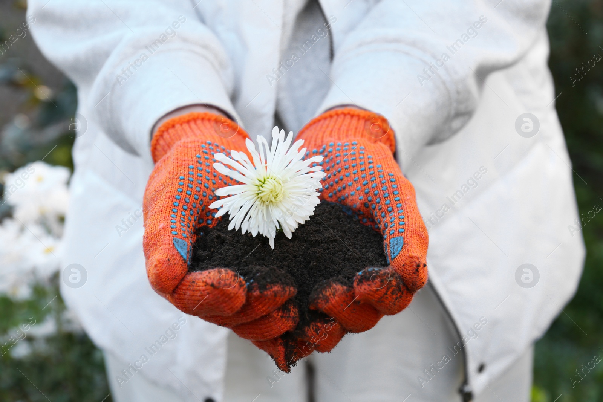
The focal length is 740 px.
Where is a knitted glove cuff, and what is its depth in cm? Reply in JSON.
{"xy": [350, 127], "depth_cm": 58.1}
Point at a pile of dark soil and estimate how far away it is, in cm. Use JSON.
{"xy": [295, 254], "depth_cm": 54.6}
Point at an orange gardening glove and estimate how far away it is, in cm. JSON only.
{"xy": [375, 209], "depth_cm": 54.3}
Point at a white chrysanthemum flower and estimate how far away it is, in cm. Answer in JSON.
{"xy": [270, 186], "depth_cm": 53.3}
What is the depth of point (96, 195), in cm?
68.5
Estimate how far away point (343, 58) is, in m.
0.614
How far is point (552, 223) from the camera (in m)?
0.686
